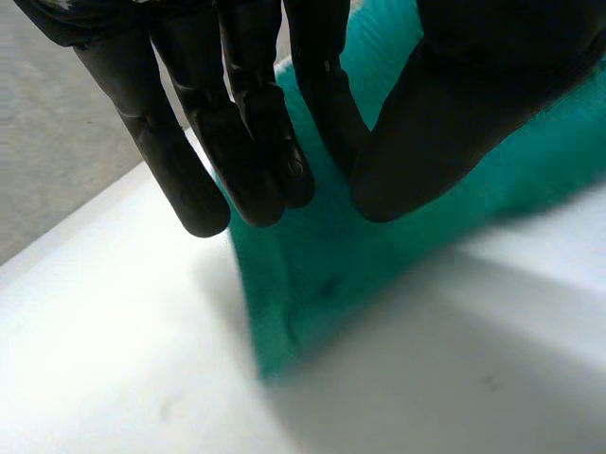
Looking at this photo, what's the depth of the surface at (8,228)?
20.5 in

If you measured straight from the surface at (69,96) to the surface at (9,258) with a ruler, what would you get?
9.7 in

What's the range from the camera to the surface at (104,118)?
21.7 in

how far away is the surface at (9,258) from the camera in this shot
20.8 in

